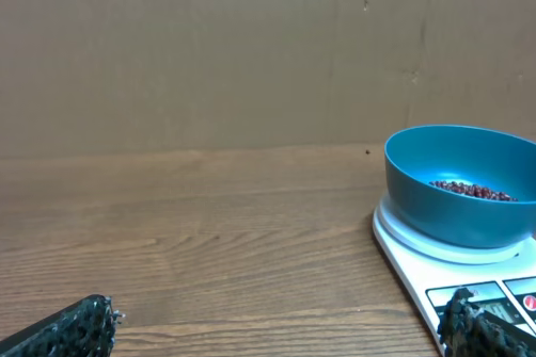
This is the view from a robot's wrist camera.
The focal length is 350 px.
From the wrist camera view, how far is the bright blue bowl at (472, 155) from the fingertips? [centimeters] 39.2 cm
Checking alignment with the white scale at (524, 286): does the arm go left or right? Right
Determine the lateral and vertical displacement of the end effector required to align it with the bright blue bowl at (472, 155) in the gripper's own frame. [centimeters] Right: 22.3 cm and down: 6.7 cm
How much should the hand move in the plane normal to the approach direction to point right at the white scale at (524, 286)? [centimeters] Right: 21.3 cm and down: 13.5 cm
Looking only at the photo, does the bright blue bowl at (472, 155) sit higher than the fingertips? Yes
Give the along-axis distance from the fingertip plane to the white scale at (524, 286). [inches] 6.5 in
